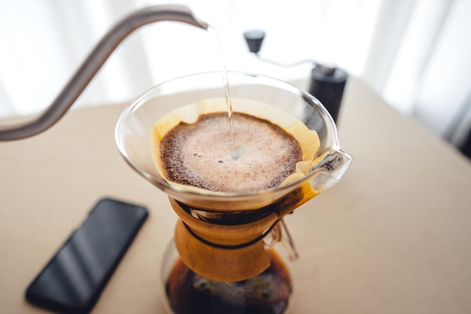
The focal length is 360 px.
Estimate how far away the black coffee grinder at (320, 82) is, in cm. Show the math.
Opposite edges: (243, 32), (339, 113)
True span ≈ 22.6 cm
Span in pixels = √((339 − 243)² + (113 − 32)²) = 126 px
Depth = focal length × true span ÷ span in pixels = 360 × 22.6 ÷ 126 = 64.6 cm
